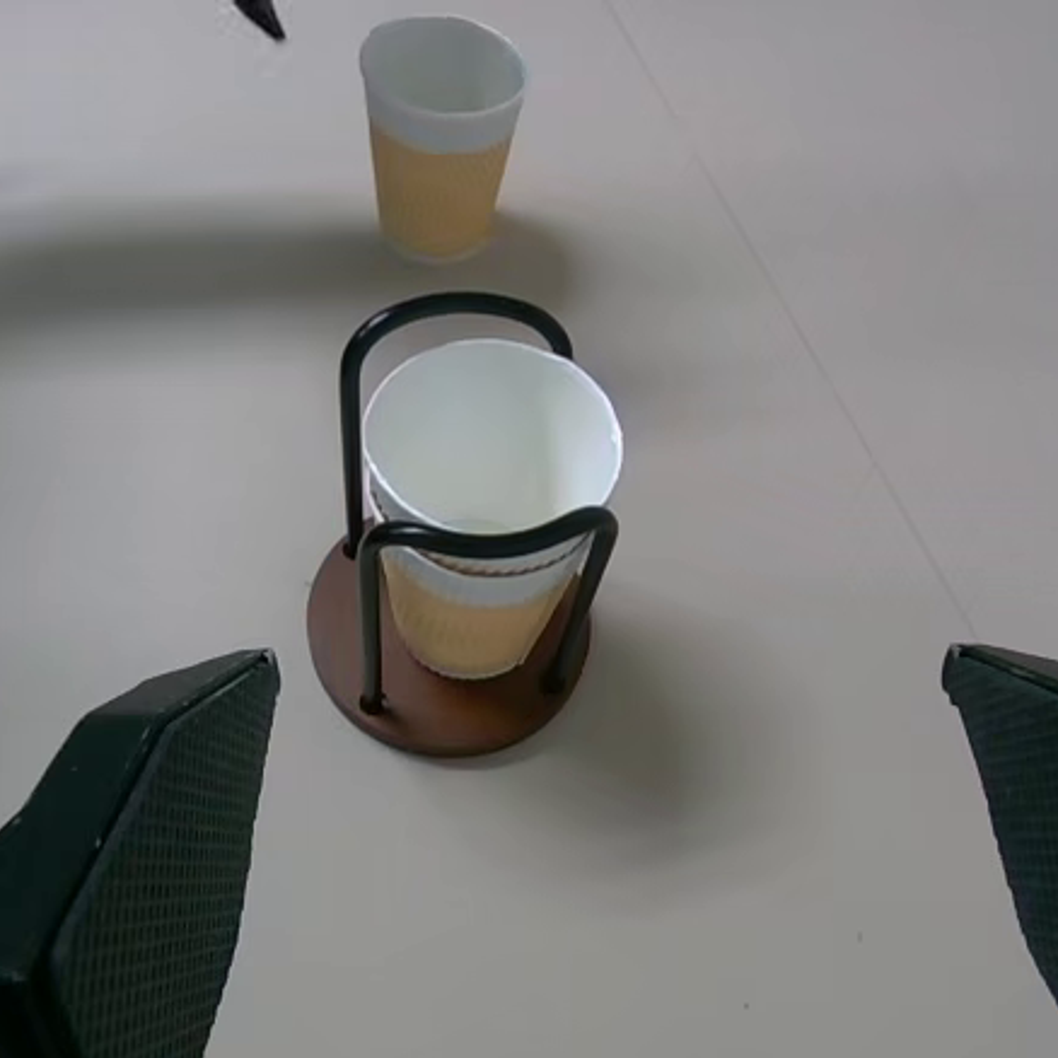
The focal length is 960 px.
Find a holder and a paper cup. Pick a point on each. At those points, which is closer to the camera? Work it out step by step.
Holder: at (409, 706), depth ≈ 32.8 cm
Paper cup: at (440, 73), depth ≈ 40.9 cm
Depths: 32.8 < 40.9
Answer: holder
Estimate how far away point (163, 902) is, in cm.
7.2
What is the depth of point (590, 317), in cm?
44.1
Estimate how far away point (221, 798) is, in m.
0.085
